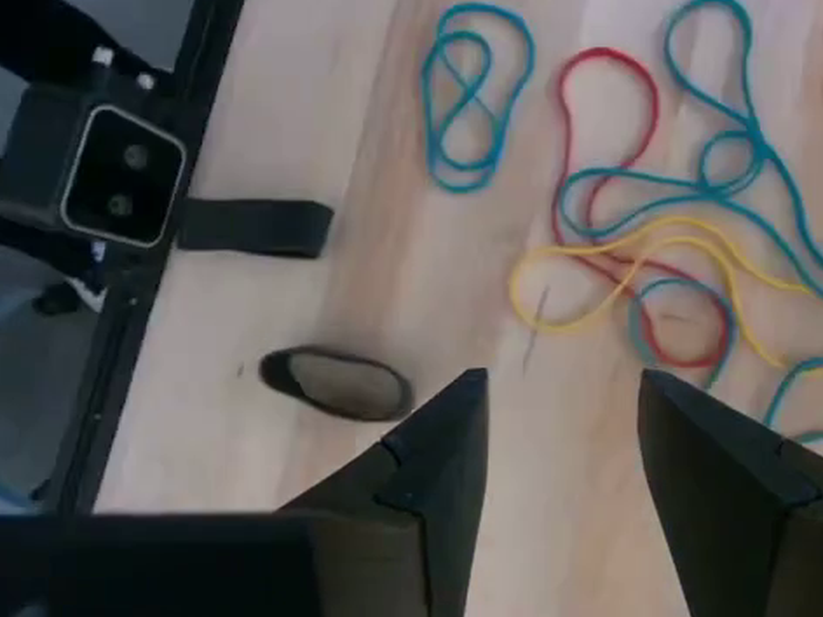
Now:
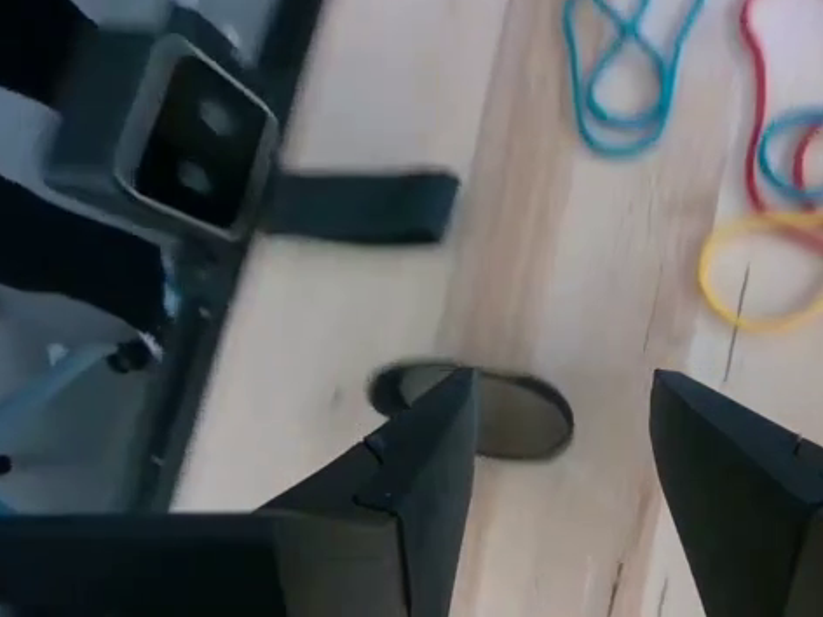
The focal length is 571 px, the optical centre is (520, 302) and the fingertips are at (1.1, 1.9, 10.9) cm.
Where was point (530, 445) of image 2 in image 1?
[379, 411]
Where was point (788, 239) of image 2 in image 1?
[577, 264]
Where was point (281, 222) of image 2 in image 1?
[192, 238]
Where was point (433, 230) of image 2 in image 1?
[312, 250]
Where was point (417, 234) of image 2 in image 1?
[300, 252]
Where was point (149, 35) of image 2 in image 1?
[74, 101]
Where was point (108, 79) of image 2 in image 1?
[45, 136]
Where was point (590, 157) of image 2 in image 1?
[438, 192]
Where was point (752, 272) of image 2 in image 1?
[549, 290]
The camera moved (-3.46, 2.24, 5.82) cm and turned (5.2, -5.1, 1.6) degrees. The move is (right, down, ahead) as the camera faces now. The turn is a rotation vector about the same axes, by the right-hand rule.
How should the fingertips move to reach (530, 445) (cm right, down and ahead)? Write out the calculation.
In image 1: (379, 411)
Lens distortion: small
With the camera's turn undone = (379, 411) rotated by (-5.2, 5.1, -1.6) degrees = (433, 467)
Disparity in x = 433 - 530 = -97 px
Pixels from centre = 433 - 520 = -87 px
Depth = (focal length * move right - pixels from centre * move ahead) / disparity = (571 * (-3.46) - (-87) * 5.82) / (-97) = (-1975.66 - (-506.34)) / (-97) = -1469.32 / (-97) = 15.1 cm
Right of the camera = (x - centre x) * depth / focal length = (530 - 520) * 15.1 / 571 = 0.3 cm
Down from the camera = (y - centre y) * depth / focal length = (445 - 302) * 15.1 / 571 = 3.8 cm
Offset = (right, down, depth) - fingertips = (0.3, 3.8, 15.1) - (1.1, 1.9, 10.9) = (-0.8, 1.9, 4.2) cm
Is that point where the fingertips would close? no
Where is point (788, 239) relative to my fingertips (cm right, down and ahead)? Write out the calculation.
In image 1: (577, 264)
Lens distortion: small
With the camera's turn undone = (577, 264) rotated by (-5.2, 5.1, -1.6) degrees = (628, 313)
Disparity in x = 628 - 788 = -160 px
Pixels from centre = 628 - 520 = 108 px
Depth = (focal length * move right - pixels from centre * move ahead) / disparity = (571 * (-3.46) - 108 * 5.82) / (-160) = (-1975.66 - 628.56) / (-160) = -2604.22 / (-160) = 16.3 cm
Right of the camera = (x - centre x) * depth / focal length = (788 - 520) * 16.3 / 571 = 7.7 cm
Down from the camera = (y - centre y) * depth / focal length = (239 - 302) * 16.3 / 571 = -1.8 cm
Offset = (right, down, depth) - fingertips = (7.7, -1.8, 16.3) - (1.1, 1.9, 10.9) = (6.6, -3.7, 5.4) cm
Is that point where the fingertips would close? no
